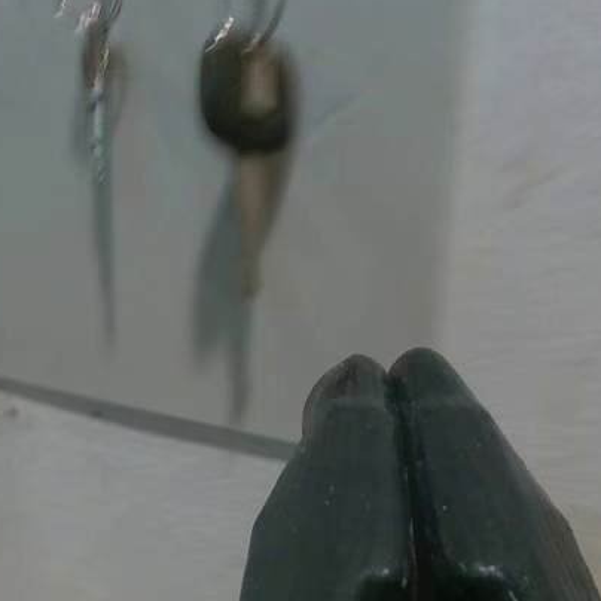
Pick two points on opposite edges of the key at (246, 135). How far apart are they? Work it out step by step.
Actual size ≈ 8.6 cm
Edge pixels: (246, 36), (246, 296)
Apparent size = 296 − 36 = 260 px
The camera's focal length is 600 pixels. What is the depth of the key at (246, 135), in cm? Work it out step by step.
Depth = focal length × actual size / apparent size = 600 × 8.6 / 260 = 19.8 cm
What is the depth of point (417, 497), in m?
0.065
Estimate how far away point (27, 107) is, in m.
0.234
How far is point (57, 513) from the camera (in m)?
0.292
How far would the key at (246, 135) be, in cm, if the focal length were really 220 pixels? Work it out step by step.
Depth = focal length × actual size / apparent size = 220 × 8.6 / 260 = 7.3 cm
